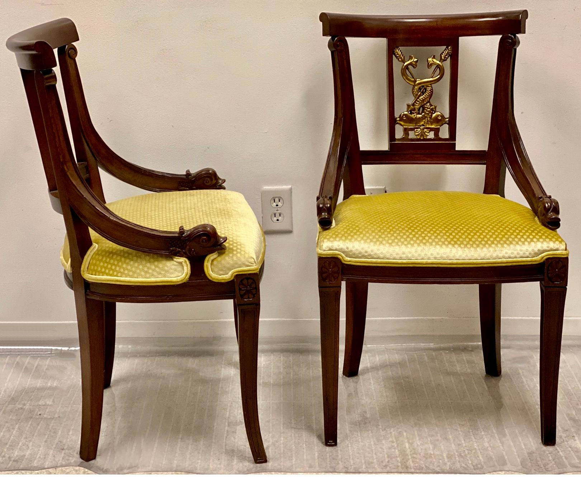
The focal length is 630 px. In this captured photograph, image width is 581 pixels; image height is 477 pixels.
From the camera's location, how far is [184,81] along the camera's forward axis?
161cm

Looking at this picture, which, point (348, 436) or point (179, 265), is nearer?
point (179, 265)

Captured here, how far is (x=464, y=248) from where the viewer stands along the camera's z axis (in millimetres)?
1231

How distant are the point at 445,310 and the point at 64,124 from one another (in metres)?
1.16

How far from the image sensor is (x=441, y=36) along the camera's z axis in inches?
55.9

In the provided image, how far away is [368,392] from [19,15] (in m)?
1.28

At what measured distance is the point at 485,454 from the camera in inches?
53.6

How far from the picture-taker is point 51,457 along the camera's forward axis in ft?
4.54

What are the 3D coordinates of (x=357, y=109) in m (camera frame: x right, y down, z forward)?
(0.17, -0.33, 1.63)

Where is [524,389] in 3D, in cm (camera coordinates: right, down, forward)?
(59, 38, 159)

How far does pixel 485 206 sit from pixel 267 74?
2.10ft

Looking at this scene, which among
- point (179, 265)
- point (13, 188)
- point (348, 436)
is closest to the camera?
point (179, 265)

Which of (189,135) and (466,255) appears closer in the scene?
(466,255)

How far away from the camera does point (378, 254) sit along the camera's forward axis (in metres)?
1.25

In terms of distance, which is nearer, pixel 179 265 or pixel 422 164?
pixel 179 265

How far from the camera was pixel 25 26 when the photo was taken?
1.56 meters

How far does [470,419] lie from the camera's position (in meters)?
1.48

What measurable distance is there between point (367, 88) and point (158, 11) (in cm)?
56

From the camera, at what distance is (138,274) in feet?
3.91

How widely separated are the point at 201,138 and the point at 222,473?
2.74ft

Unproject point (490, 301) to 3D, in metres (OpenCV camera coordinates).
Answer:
(0.51, 0.16, 1.59)

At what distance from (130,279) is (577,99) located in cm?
120

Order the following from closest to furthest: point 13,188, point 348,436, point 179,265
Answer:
1. point 179,265
2. point 348,436
3. point 13,188
